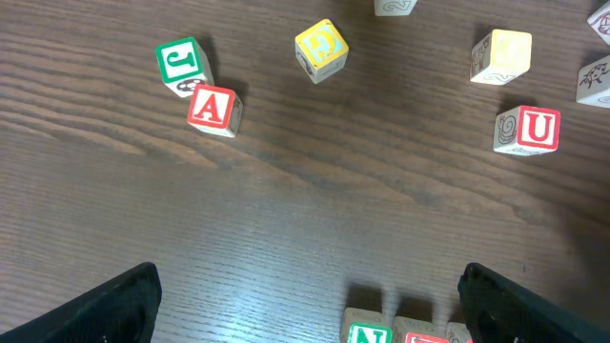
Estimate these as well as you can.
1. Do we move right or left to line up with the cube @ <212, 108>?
Left
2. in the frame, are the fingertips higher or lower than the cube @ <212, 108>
Lower
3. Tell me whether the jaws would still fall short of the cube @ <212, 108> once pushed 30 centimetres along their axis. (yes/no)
No
